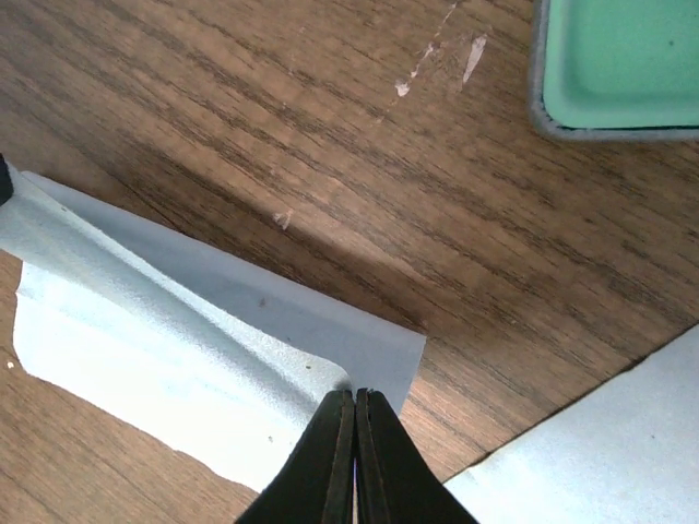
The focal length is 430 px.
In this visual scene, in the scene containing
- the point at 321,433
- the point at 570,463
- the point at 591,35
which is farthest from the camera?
the point at 570,463

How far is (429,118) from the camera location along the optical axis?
0.107 m

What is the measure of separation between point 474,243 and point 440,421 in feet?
0.173

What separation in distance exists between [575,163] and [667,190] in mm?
21

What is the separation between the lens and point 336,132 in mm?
113

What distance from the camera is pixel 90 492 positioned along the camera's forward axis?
16.4 cm

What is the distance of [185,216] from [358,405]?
79mm

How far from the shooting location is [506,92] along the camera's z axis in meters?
0.101

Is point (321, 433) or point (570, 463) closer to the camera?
point (321, 433)

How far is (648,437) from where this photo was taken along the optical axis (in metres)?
0.109

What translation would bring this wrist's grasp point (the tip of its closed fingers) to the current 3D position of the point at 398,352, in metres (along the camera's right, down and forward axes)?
(0.012, -0.010, 0.021)

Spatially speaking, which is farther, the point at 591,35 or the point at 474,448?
the point at 474,448

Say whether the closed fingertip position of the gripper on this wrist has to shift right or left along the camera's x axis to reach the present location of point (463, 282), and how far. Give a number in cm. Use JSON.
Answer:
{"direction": "right", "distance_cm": 2.9}

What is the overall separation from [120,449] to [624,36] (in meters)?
0.197

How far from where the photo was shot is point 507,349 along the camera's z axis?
114 millimetres

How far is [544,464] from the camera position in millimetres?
117

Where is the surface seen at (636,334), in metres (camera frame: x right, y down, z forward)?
(0.072, 0.018, 0.105)

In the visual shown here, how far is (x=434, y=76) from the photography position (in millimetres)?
105

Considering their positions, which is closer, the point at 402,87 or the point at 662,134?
the point at 662,134

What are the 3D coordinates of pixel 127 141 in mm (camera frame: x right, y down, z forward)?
(-67, -37, 129)

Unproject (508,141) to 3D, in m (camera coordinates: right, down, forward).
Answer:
(0.039, -0.029, 0.104)

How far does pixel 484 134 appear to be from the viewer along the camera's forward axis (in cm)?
10.5

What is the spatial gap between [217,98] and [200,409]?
9.8 centimetres

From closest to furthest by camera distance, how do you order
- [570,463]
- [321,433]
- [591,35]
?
[321,433]
[591,35]
[570,463]

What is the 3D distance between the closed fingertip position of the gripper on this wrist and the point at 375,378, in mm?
23

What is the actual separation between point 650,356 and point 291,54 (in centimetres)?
12.0

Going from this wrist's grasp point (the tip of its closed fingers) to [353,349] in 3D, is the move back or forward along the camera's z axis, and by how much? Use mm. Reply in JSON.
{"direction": "forward", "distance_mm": 22}
